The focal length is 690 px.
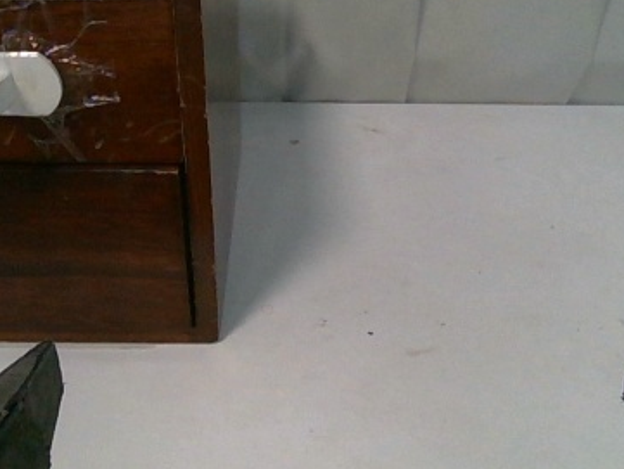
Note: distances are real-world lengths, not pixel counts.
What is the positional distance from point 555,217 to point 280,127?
0.822 ft

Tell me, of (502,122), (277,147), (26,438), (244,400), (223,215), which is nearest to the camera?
(26,438)

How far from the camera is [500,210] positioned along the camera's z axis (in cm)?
52.8

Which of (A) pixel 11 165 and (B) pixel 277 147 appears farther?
(B) pixel 277 147

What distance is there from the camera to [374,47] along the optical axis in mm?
631

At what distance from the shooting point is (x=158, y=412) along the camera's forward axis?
1.149 feet

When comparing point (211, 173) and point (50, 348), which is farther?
point (211, 173)

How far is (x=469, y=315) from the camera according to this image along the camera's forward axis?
426 millimetres

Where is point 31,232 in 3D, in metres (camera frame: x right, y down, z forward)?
(-0.141, -0.001, 0.338)

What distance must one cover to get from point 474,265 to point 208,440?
22.2 cm

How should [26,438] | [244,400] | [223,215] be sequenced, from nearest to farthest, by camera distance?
[26,438], [244,400], [223,215]

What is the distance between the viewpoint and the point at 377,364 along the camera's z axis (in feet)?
1.27

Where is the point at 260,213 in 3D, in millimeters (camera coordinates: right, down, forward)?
(-39, -16, 513)

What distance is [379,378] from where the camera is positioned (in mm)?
379

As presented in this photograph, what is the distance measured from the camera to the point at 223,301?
0.42 meters

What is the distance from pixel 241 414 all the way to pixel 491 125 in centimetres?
40.4

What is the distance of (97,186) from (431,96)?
42.2 cm

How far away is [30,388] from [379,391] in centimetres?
29.9

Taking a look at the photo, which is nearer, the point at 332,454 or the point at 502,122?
the point at 332,454

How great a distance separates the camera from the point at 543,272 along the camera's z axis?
1.532 feet

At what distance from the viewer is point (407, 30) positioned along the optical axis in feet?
2.03

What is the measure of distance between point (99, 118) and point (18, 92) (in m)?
0.04

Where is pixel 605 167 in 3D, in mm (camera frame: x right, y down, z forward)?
(246, -57, 588)
